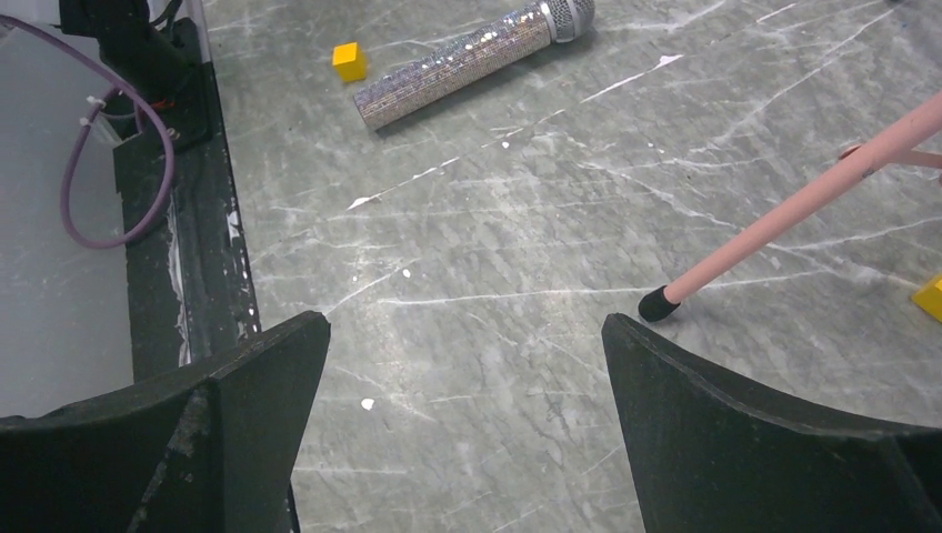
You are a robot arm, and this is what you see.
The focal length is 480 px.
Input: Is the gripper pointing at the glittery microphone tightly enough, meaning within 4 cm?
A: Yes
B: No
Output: B: No
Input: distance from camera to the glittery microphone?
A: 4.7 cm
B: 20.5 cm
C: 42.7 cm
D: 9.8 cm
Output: C: 42.7 cm
